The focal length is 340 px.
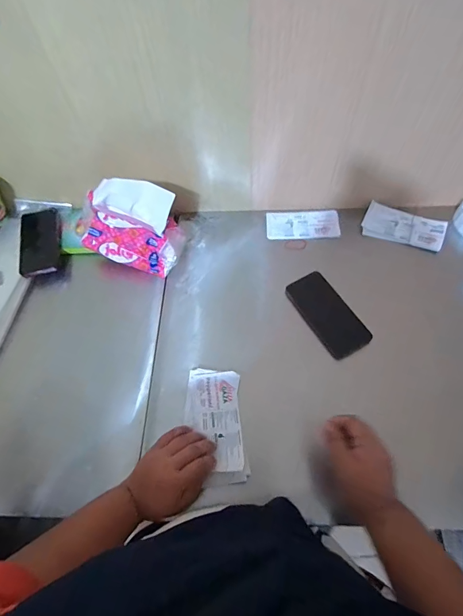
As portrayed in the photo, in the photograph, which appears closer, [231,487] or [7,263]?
[231,487]

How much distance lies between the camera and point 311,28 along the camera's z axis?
466 mm

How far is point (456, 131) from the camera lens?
592mm

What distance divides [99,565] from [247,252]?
1.821ft

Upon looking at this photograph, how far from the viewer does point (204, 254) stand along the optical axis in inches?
27.91

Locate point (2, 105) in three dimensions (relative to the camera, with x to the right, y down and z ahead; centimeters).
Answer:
(-40.9, -36.1, 60.5)

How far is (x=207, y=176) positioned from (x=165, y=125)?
124 mm

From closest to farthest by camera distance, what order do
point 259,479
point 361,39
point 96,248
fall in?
point 361,39
point 259,479
point 96,248

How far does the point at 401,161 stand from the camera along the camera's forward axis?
641 mm

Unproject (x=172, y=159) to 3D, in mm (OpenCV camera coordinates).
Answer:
(-114, -286, 652)

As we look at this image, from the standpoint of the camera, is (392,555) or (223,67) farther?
(223,67)

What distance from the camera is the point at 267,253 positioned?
0.70 m

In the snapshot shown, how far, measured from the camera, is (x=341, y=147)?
2.009 feet

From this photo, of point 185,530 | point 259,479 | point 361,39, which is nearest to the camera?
point 185,530

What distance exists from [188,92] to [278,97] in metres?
0.15

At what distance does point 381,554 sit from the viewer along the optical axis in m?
0.35

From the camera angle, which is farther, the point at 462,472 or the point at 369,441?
the point at 462,472

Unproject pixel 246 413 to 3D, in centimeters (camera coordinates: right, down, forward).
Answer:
(2.7, 19.6, 63.2)

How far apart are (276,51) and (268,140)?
141mm

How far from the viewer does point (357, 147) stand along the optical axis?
611mm

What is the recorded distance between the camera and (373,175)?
2.189 feet

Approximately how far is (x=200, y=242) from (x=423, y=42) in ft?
1.57

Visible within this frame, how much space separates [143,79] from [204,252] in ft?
1.02
